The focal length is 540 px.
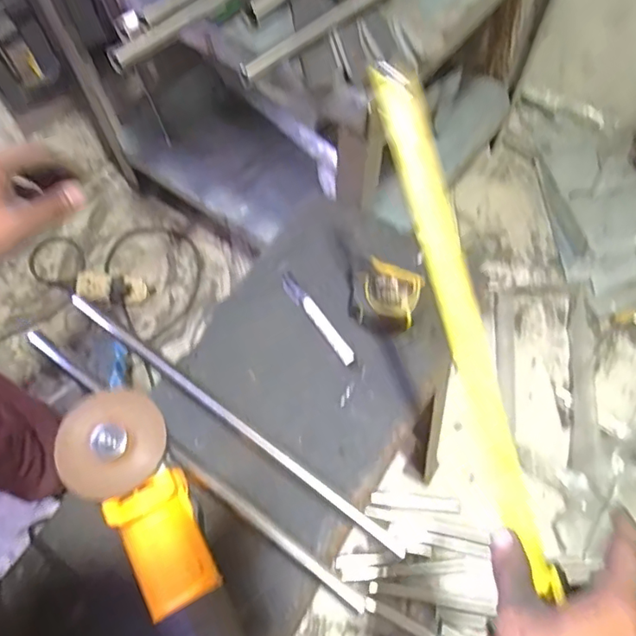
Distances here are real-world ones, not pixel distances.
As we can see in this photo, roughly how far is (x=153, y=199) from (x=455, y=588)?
96.0 centimetres

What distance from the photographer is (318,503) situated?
1.660 ft

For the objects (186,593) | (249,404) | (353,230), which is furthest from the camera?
(353,230)

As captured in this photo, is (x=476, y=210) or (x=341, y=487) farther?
(x=476, y=210)

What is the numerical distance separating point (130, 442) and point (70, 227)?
821 mm

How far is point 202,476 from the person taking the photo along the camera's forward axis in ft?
1.717

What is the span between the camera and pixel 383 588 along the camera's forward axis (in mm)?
835

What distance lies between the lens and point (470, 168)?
1158 millimetres

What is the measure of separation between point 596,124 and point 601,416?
2.168ft

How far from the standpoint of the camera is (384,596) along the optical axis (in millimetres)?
828

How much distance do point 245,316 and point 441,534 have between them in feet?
1.726

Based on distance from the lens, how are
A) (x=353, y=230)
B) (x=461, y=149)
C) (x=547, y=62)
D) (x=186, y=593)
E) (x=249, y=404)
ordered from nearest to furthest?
(x=186, y=593), (x=249, y=404), (x=353, y=230), (x=461, y=149), (x=547, y=62)

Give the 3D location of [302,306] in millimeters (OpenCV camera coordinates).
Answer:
(-18, -13, 598)

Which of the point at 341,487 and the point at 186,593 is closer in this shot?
the point at 186,593

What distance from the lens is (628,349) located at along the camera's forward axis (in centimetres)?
99.0

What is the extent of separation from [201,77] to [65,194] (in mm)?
711

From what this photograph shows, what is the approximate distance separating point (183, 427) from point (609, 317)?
0.834m

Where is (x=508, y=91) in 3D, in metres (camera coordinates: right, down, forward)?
(0.370, -0.441, 1.042)

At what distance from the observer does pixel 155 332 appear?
1050 mm

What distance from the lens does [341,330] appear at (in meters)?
0.592

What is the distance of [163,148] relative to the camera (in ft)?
3.521

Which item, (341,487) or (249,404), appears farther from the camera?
(249,404)

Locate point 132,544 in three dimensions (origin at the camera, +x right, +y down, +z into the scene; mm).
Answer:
(-151, 185, 437)
